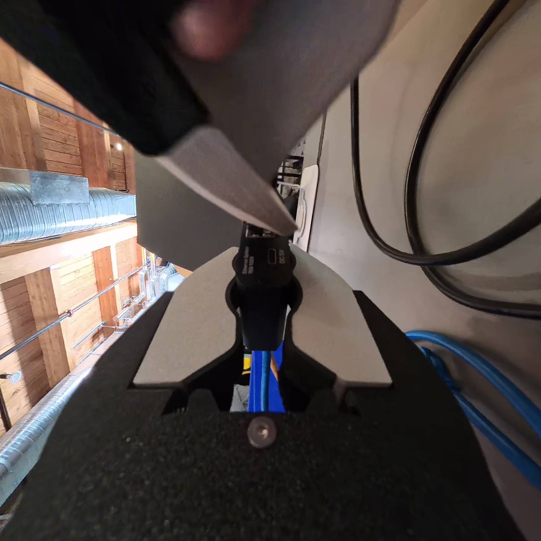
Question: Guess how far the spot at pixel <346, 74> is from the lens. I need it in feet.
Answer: 0.2

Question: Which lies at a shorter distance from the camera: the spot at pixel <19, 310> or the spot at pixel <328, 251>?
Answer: spot at pixel <328, 251>

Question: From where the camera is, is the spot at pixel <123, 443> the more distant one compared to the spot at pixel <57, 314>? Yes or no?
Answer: no

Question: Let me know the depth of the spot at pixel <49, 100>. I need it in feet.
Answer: 9.6

